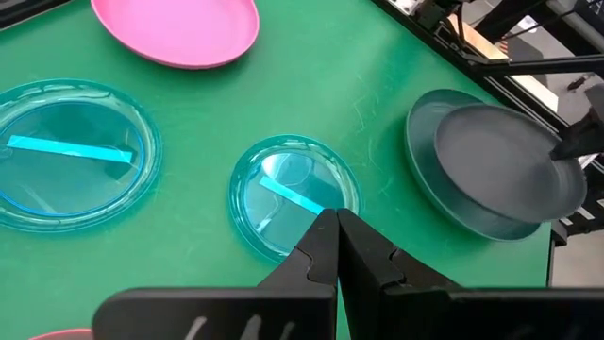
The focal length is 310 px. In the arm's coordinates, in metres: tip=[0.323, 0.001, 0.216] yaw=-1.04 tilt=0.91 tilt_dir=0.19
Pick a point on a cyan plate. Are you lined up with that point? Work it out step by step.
Cyan plate: pixel (293, 193)
Going straight down, the gripper lands at: (224, 295)
Offset right in the image ≈ 0.066 m
Offset up in the image ≈ 0.115 m
Image right, in the arm's axes = (cos(yaw), sin(yaw)) = (cos(-1.04), sin(-1.04)) = (0.506, -0.862)
Image up, in the arm's axes = (-sin(yaw), cos(yaw)) = (0.862, 0.506)
Move = offset right * image right + offset up * image up = 0.066 * (0.506, -0.862) + 0.115 * (0.862, 0.506) = (0.133, 0.001) m
New position = tip + move = (0.323, 0.001) + (0.133, 0.001) = (0.456, 0.002) m
Length of the move = sqrt(0.133^2 + 0.001^2) = 0.133 m
Lined up (within 0.02 m)? 0.133 >= 0.02, so no
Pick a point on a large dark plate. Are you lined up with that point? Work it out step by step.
Large dark plate: pixel (426, 179)
Going straight down, the gripper lands at: (224, 295)
Offset right in the image ≈ 0.242 m
Offset up in the image ≈ 0.152 m
Image right, in the arm's axes = (cos(yaw), sin(yaw)) = (cos(-1.04), sin(-1.04)) = (0.506, -0.862)
Image up, in the arm's axes = (-sin(yaw), cos(yaw)) = (0.862, 0.506)
Move = offset right * image right + offset up * image up = 0.242 * (0.506, -0.862) + 0.152 * (0.862, 0.506) = (0.253, -0.132) m
New position = tip + move = (0.323, 0.001) + (0.253, -0.132) = (0.576, -0.131) m
Length of the move = sqrt(0.253^2 + (-0.132)^2) = 0.285 m
Lined up (within 0.02 m)? 0.285 >= 0.02, so no
